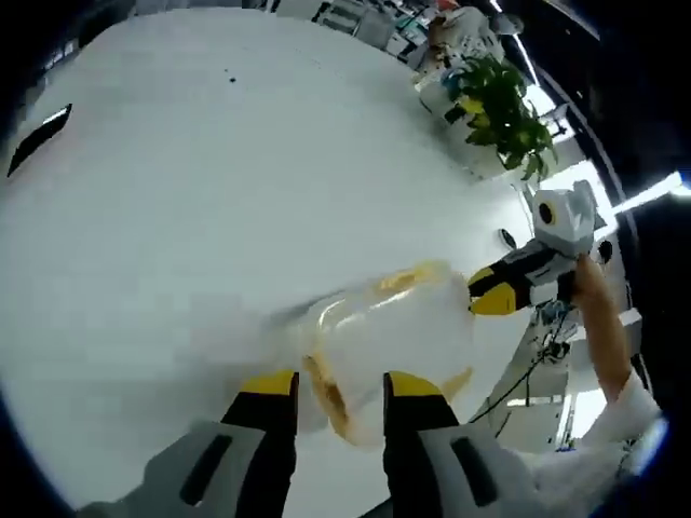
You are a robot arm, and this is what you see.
(1) How far does the surface at (481,289) lie from the point of view of this shot? (in millimeters)
Solution: about 236 millimetres
(2) Estimate the true distance between the white table near (216,162) and the surface at (282,109). (in millimeters)
Solution: about 120 millimetres
(3) The white table near (216,162) — depth? (in millimeters)
Solution: about 174 millimetres
(4) Checking: how far is the surface at (247,298) from my camera right now? (in millimeters)
Solution: about 168 millimetres
